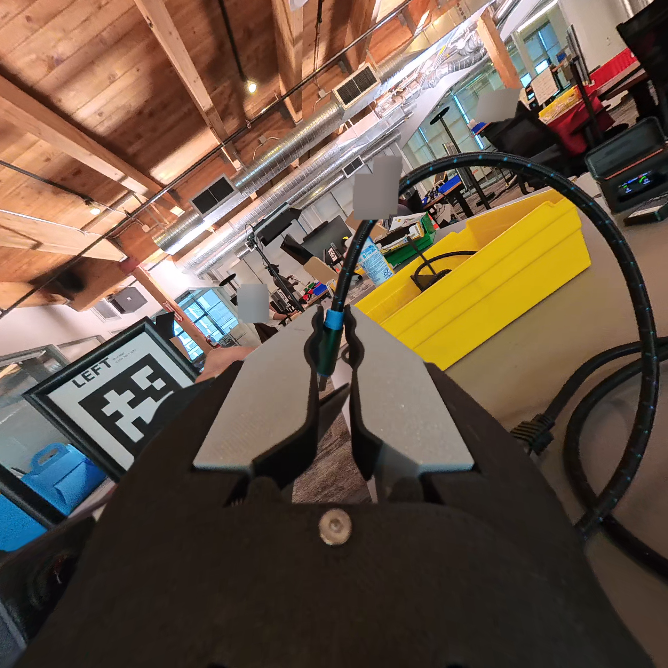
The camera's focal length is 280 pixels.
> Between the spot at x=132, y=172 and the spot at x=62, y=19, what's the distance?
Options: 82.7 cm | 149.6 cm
149.6 cm
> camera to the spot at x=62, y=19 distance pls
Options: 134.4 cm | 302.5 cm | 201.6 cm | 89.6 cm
201.6 cm
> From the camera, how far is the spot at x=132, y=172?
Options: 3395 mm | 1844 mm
3395 mm
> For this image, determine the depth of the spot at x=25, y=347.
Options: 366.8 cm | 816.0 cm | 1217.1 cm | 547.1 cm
366.8 cm
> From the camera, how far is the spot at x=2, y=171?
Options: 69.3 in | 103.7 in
103.7 in
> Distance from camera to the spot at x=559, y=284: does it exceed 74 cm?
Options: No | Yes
No
